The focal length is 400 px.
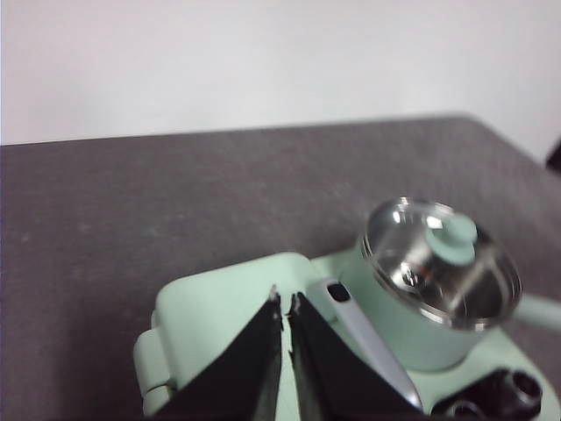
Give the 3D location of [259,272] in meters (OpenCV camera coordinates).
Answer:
(-0.028, 0.062, 0.400)

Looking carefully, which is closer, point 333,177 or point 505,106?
point 333,177

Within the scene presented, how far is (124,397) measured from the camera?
0.372 metres

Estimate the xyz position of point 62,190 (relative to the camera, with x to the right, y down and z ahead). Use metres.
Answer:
(-0.307, -0.028, 0.548)

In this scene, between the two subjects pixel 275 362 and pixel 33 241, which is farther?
pixel 33 241

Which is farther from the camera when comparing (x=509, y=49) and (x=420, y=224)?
(x=509, y=49)

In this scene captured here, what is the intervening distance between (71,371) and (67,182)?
0.284 metres

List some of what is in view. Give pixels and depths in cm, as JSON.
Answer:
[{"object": "flat hinged plate", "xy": [224, 313], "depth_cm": 35.8}]

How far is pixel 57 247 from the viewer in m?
0.478

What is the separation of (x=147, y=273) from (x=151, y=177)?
18.5cm

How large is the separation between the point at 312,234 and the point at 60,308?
1.079 ft

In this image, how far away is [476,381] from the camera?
0.396 m

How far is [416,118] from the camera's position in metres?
0.975

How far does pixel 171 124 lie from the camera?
0.697 m

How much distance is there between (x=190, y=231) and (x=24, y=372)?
23.9 centimetres

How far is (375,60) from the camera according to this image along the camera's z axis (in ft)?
2.642

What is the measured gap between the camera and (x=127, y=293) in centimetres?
45.3

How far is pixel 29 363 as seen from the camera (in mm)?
376
